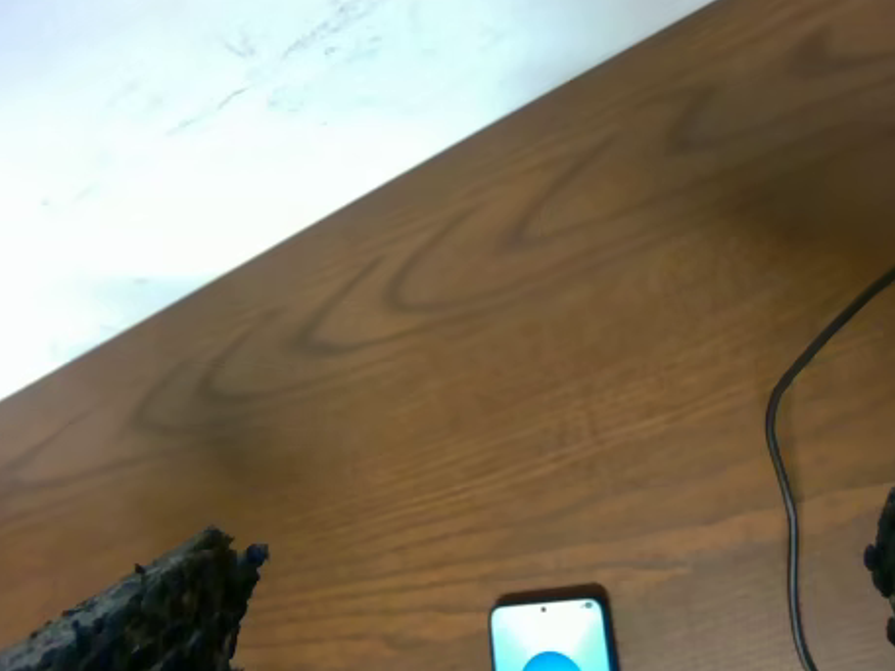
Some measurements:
The side offset from the fingertips to the phone at (x=553, y=650) works out to 1.1 centimeters right.
The fingertips would come level with the phone at (x=553, y=650) after a forward move of 18.1 centimeters.
For the jaws to point directly at the phone at (x=553, y=650), the camera frame direction is down.
